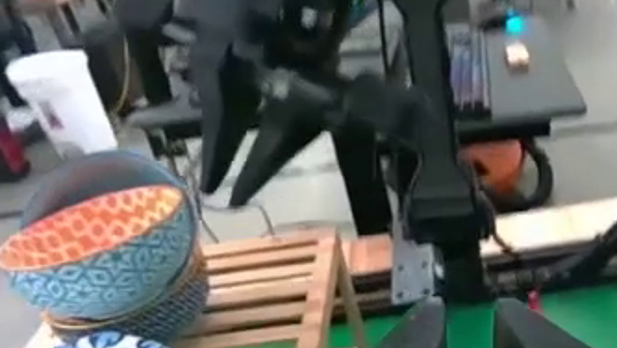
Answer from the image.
Q: Distance from pixel (410, 226) to pixel (497, 252)? (Unit: cm) No need to be exact. Tell me briefly.
A: Around 16 centimeters.
Q: Check whether pixel (412, 99) lies at a greater depth than pixel (410, 226). Reply YES or NO.
A: NO
Q: Please compute the straight-line distance between pixel (291, 339) and pixel (32, 65). (Unit: cm) No need to be exact. Tell me briefly.
A: It's about 360 centimeters.
Q: Which of these two is further from the camera: pixel (297, 173), pixel (497, 252)? Tell me briefly.
A: Pixel (297, 173) sits farther back.
Q: If I'm looking through this camera, how far away is pixel (32, 65)? (Unit: cm) No need to be exact. Tell me briefly.
A: I'd estimate 365 centimeters.
